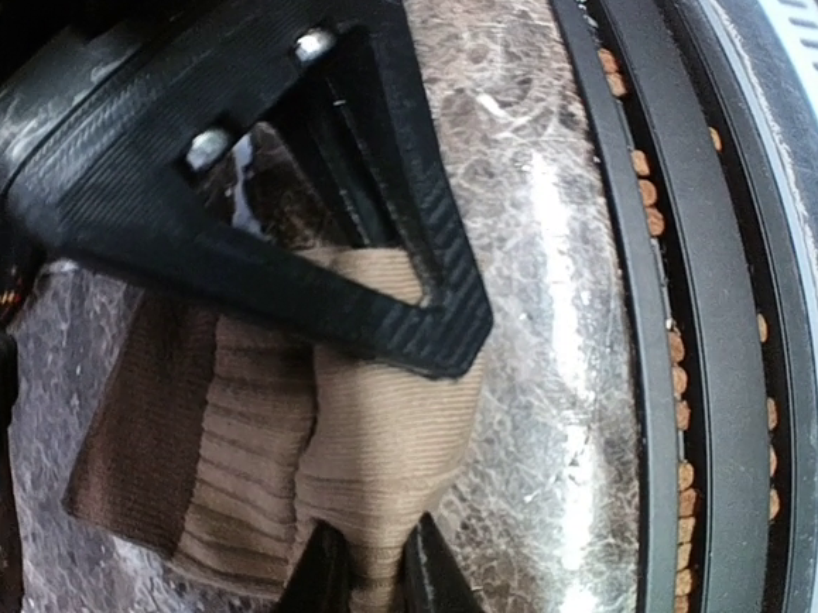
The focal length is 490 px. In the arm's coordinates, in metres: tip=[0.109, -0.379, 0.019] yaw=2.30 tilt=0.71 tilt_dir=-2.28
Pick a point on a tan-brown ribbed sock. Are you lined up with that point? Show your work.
Tan-brown ribbed sock: pixel (377, 415)
Spot straight below the gripper: (376, 532)
Error right in the picture ≈ 0.003 m
Error up in the picture ≈ 0.026 m
Picture right, in the arm's axes = (cos(yaw), sin(yaw)) = (cos(2.30), sin(2.30)) = (-0.666, 0.746)
Picture up, in the arm's axes = (-sin(yaw), cos(yaw)) = (-0.746, -0.666)
Move = error right · picture right + error up · picture up = 0.003 · (-0.666, 0.746) + 0.026 · (-0.746, -0.666) = (-0.021, -0.015) m
Goal = tip + move = (0.109, -0.379) + (-0.021, -0.015) = (0.088, -0.394) m
Distance to move = √((-0.021)² + (-0.015)²) = 0.026 m
Lined up (within 0.02 m)? 0.026 ≥ 0.02, so no
